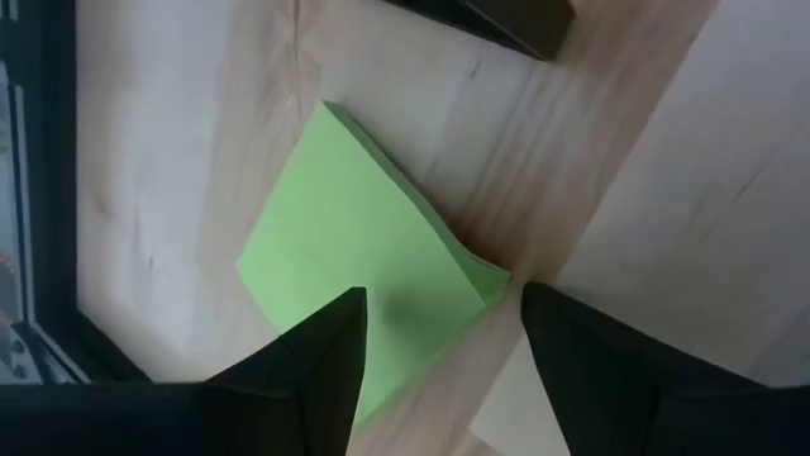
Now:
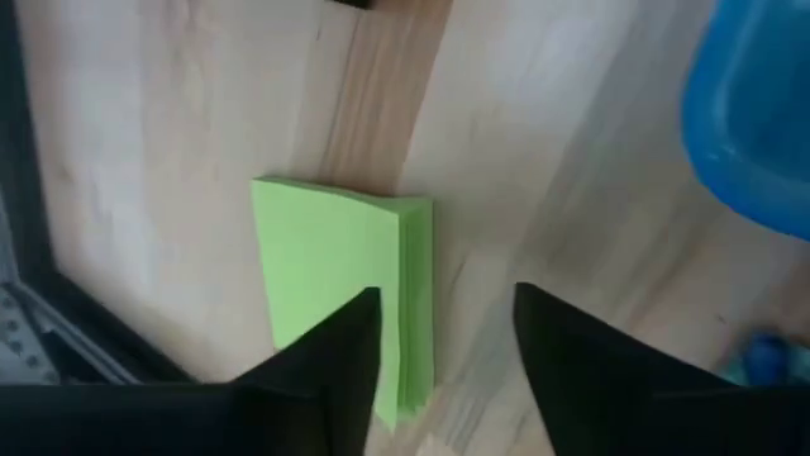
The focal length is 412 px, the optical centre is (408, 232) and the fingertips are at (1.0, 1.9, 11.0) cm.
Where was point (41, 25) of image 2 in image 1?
[98, 31]
